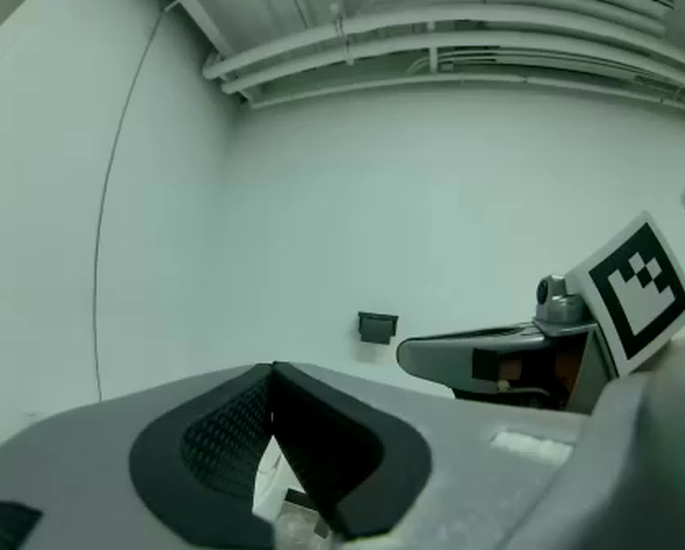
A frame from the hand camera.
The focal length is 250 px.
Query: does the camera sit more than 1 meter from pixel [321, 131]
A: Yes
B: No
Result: A
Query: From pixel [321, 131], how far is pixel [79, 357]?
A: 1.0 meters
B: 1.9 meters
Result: B
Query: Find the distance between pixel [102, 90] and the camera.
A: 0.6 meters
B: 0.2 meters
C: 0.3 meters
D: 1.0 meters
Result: A
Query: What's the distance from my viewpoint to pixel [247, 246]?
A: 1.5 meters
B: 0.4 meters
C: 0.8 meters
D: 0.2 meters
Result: A
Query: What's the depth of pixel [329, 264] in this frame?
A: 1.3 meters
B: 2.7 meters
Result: A
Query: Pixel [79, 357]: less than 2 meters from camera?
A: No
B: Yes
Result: B
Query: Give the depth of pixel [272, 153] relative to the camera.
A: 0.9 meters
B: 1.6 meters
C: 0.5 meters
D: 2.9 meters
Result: B
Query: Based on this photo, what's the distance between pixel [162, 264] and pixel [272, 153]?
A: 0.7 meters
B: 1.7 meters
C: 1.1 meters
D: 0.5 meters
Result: C
